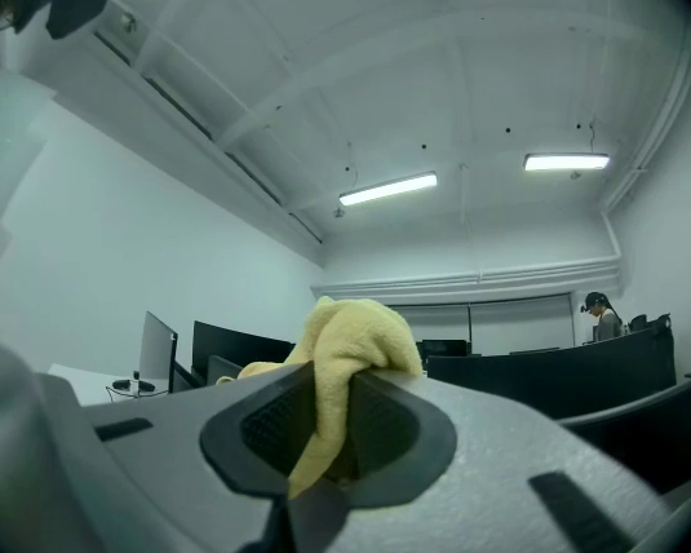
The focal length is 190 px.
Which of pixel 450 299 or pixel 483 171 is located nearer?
pixel 483 171

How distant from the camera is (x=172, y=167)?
1.53 m

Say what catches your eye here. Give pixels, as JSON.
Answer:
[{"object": "cloth", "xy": [350, 343]}]

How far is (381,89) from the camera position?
59.97 inches

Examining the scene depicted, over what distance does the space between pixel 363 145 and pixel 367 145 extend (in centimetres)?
5.0

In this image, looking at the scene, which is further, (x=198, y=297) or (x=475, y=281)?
(x=475, y=281)

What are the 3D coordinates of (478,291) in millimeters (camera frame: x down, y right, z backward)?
(240, 2028, -2687)

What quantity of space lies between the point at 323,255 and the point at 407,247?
1.78 meters

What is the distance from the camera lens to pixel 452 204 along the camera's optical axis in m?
2.92

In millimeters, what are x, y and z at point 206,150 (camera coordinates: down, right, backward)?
(-1686, -1847, -1928)

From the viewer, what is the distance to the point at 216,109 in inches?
66.20

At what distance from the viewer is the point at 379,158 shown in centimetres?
239.0

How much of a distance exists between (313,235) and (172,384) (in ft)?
12.89

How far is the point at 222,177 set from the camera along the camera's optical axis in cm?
220.3

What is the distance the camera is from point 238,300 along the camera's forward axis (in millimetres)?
2201

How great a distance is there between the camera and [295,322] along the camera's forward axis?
10.194 feet

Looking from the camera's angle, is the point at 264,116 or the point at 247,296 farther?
the point at 247,296

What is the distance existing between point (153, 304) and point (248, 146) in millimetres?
2389
